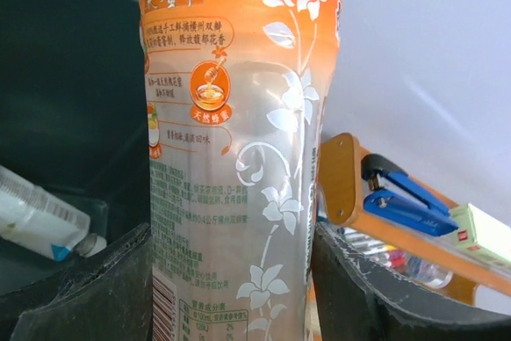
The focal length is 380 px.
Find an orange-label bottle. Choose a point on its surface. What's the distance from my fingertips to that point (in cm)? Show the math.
Where the fingertips would meet: pixel (235, 228), depth: about 14.8 cm
Orange-label bottle: pixel (240, 10), depth: about 8.9 cm
Forward = object depth - fingertip depth = 8.9 - 14.8 = -5.9 cm
Right of the fingertips: about 0.4 cm
Down from the fingertips: about -6.1 cm
Total distance = sqrt(forward^2 + right^2 + down^2) = sqrt((-5.9)^2 + 0.4^2 + (-6.1)^2) = 8.5 cm
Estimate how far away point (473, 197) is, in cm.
58.3
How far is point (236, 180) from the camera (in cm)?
10.0
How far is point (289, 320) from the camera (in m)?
0.115
